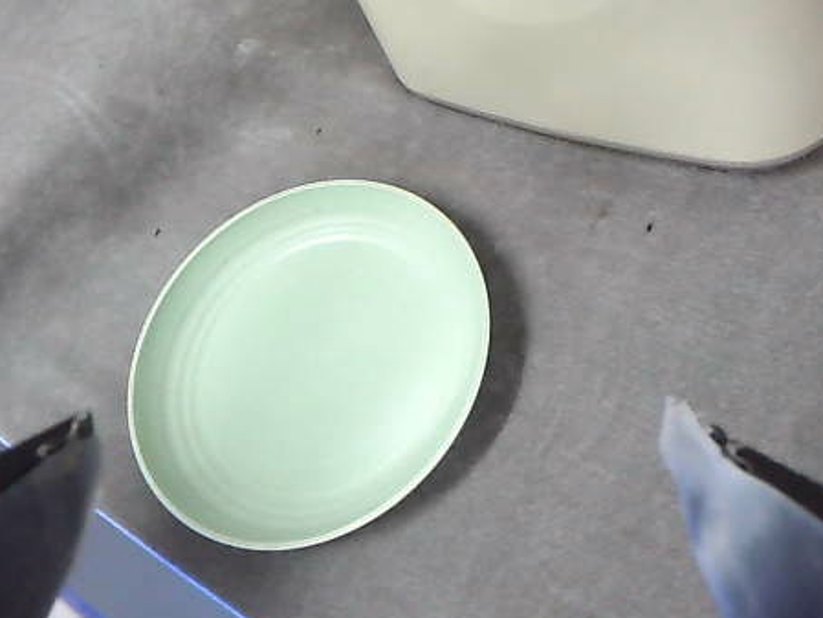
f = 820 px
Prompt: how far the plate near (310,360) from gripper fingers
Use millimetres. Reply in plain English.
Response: Around 306 mm to the plate near (310,360).

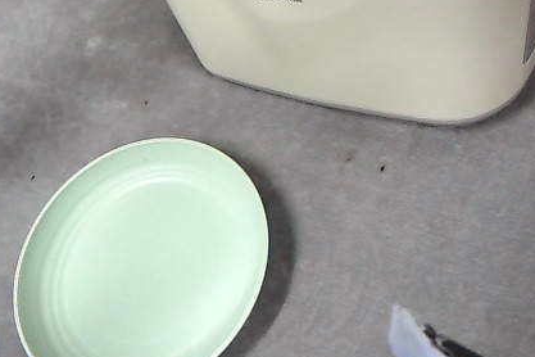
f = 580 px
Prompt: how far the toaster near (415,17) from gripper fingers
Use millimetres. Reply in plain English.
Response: Around 240 mm to the toaster near (415,17).

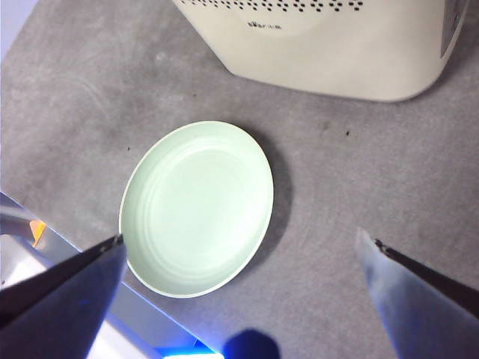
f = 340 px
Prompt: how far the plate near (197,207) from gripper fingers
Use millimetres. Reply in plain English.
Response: Around 265 mm to the plate near (197,207).

